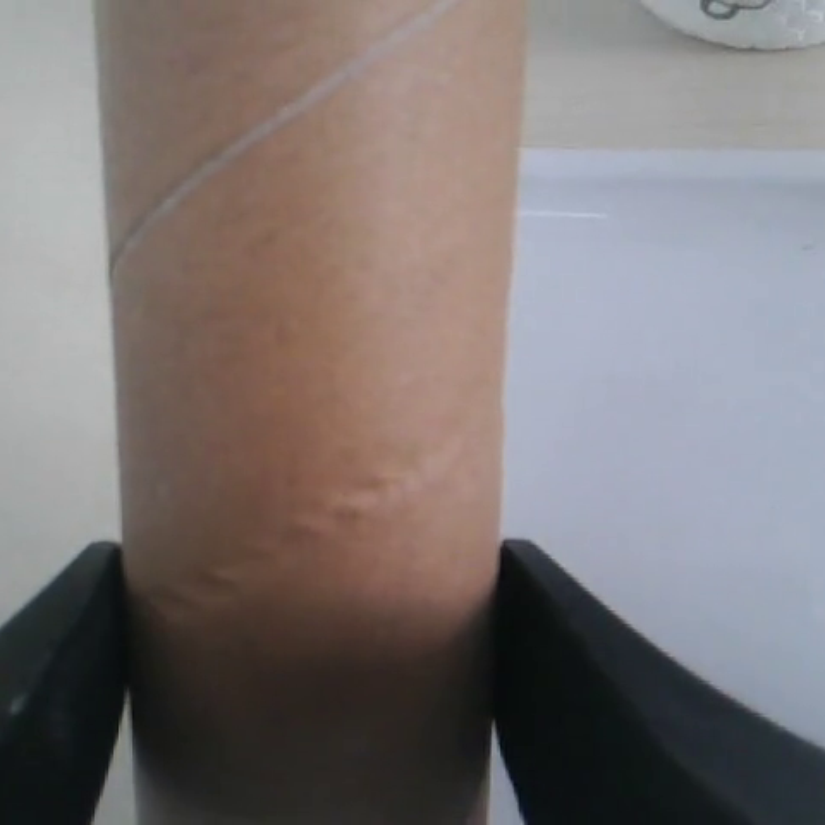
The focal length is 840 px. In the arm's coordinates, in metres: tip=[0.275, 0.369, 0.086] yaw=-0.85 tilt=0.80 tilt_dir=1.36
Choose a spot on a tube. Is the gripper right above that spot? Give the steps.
Tube: pixel (315, 346)
Where the gripper would land: (308, 605)
Gap right in the image ≈ 0.025 m
Gap up in the image ≈ 0.024 m
Image right, in the arm's axes = (cos(yaw), sin(yaw)) = (cos(-0.85), sin(-0.85)) = (0.660, -0.751)
Image up, in the arm's axes = (-sin(yaw), cos(yaw)) = (0.751, 0.660)
Move = gap right · image right + gap up · image up = 0.025 · (0.660, -0.751) + 0.024 · (0.751, 0.660) = (0.035, -0.003) m
Goal = tip + move = (0.275, 0.369) + (0.035, -0.003) = (0.310, 0.366) m
Length of the move = √(0.035² + (-0.003)²) = 0.035 m
Lined up (within 0.02 m)? 0.035 ≥ 0.02, so no
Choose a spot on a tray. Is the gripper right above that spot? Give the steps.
Tray: pixel (676, 432)
Where the gripper would land: (308, 605)
Gap right in the image ≈ 0.040 m
Gap up in the image ≈ 0.035 m
Image right, in the arm's axes = (cos(yaw), sin(yaw)) = (cos(-0.85), sin(-0.85)) = (0.660, -0.751)
Image up, in the arm's axes = (-sin(yaw), cos(yaw)) = (0.751, 0.660)
Move = gap right · image right + gap up · image up = 0.040 · (0.660, -0.751) + 0.035 · (0.751, 0.660) = (0.053, -0.007) m
Goal = tip + move = (0.275, 0.369) + (0.053, -0.007) = (0.328, 0.362) m
Length of the move = √(0.053² + (-0.007)²) = 0.053 m
Lined up (within 0.02 m)? 0.053 ≥ 0.02, so no
